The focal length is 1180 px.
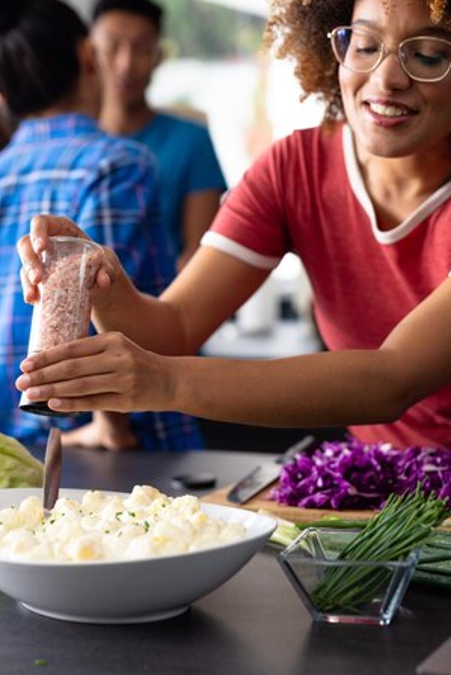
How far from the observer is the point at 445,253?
1.95 m

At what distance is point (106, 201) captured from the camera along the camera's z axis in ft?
7.96

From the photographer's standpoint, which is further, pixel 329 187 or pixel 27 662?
pixel 329 187

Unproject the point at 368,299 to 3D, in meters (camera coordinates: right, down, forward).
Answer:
(0.25, -0.07, 2.08)

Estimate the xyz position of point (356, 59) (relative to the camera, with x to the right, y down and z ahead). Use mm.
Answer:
(205, -435, 1842)

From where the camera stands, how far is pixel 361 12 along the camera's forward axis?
1.87m

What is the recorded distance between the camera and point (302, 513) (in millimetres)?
1723

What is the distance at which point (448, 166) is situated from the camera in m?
2.00

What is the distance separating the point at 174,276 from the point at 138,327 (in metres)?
0.58

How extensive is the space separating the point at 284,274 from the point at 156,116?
1.66 m

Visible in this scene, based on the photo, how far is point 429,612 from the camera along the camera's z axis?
1317 mm

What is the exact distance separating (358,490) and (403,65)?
644mm

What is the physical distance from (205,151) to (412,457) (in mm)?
2053

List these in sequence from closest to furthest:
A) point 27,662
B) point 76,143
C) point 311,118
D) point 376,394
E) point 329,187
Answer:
1. point 27,662
2. point 376,394
3. point 329,187
4. point 76,143
5. point 311,118

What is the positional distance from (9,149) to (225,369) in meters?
1.28

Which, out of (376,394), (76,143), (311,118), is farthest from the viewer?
(311,118)

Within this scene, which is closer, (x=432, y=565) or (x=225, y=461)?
(x=432, y=565)

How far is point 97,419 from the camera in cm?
231

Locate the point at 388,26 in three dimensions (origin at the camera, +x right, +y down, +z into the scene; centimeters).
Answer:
(25, -48, 181)

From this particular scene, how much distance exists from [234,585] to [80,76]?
153cm

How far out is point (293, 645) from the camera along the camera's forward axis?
48.1 inches

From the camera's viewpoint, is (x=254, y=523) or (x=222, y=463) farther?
(x=222, y=463)

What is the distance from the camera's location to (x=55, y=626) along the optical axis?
4.21 feet
